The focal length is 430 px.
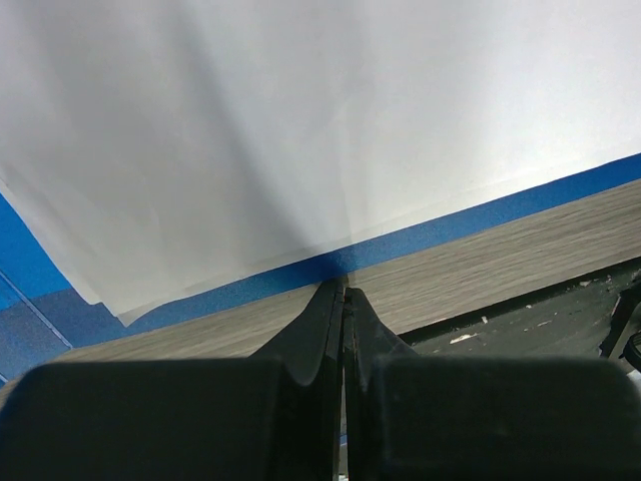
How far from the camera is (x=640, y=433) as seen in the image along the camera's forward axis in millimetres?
30

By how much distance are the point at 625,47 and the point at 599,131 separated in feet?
0.088

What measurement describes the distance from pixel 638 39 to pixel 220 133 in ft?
0.397

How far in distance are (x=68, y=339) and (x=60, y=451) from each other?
0.120 meters

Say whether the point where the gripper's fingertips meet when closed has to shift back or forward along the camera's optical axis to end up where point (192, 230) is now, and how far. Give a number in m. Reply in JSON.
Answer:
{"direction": "back", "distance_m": 0.027}

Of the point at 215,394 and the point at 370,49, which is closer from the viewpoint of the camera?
the point at 215,394

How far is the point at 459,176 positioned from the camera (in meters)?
0.133

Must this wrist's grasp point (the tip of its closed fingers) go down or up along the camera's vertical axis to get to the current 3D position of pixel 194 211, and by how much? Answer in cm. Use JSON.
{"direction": "up", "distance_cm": 2.6}

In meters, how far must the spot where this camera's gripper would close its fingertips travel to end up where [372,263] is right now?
0.015

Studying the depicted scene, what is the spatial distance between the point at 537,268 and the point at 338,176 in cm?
10.7

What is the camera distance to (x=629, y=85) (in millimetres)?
127

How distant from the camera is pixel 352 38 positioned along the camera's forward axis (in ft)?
0.327

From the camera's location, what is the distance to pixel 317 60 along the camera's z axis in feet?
0.332

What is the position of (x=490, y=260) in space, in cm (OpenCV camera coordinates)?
(6.7, 0.8, 16.5)

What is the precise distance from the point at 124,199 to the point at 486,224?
11.6cm

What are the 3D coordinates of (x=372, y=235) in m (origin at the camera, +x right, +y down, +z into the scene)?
(0.017, -0.001, 0.141)

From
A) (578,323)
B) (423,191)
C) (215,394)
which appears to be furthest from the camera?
(578,323)

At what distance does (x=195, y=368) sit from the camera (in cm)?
3.5

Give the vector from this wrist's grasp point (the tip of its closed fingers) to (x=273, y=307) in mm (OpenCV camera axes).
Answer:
(-23, 4, 1)

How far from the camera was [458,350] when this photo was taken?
0.200 metres

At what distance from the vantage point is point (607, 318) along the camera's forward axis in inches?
8.71

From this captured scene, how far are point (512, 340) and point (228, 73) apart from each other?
18.2cm

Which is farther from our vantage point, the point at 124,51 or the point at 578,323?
the point at 578,323

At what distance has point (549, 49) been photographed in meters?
0.113

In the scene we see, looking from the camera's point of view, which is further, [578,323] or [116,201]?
[578,323]

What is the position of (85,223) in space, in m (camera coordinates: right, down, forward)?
(-0.059, -0.004, 0.113)

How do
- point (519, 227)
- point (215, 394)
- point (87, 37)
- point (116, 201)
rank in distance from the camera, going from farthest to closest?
point (519, 227) → point (116, 201) → point (87, 37) → point (215, 394)
